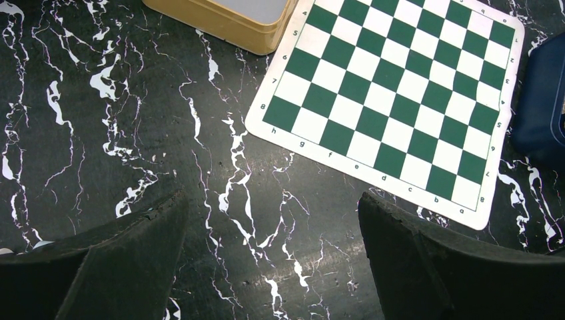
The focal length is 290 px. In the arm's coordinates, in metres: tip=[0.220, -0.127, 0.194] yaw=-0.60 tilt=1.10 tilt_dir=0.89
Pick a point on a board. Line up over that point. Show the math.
Board: pixel (383, 98)
Where the gripper would land: (248, 212)
Error right in the image ≈ 0.172 m
Error up in the image ≈ 0.149 m
Image right, in the arm's axes = (cos(yaw), sin(yaw)) = (cos(-0.60), sin(-0.60)) = (0.825, -0.565)
Image up, in the arm's axes = (-sin(yaw), cos(yaw)) = (0.565, 0.825)
Move = error right · image right + error up · image up = 0.172 · (0.825, -0.565) + 0.149 · (0.565, 0.825) = (0.226, 0.026) m
New position = tip + move = (0.220, -0.127) + (0.226, 0.026) = (0.446, -0.101) m
Length of the move = √(0.226² + 0.026²) = 0.227 m
Lined up already (within 0.02 m)? 0.227 ≥ 0.02, so no
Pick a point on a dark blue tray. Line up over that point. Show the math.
Dark blue tray: pixel (538, 131)
Where the gripper would land: (248, 212)
Error right in the image ≈ 0.362 m
Error up in the image ≈ 0.103 m
Image right, in the arm's axes = (cos(yaw), sin(yaw)) = (cos(-0.60), sin(-0.60)) = (0.825, -0.565)
Image up, in the arm's axes = (-sin(yaw), cos(yaw)) = (0.565, 0.825)
Move = error right · image right + error up · image up = 0.362 · (0.825, -0.565) + 0.103 · (0.565, 0.825) = (0.357, -0.120) m
New position = tip + move = (0.220, -0.127) + (0.357, -0.120) = (0.577, -0.247) m
Length of the move = √(0.357² + (-0.120)²) = 0.377 m
Lined up already (within 0.02 m)? 0.377 ≥ 0.02, so no
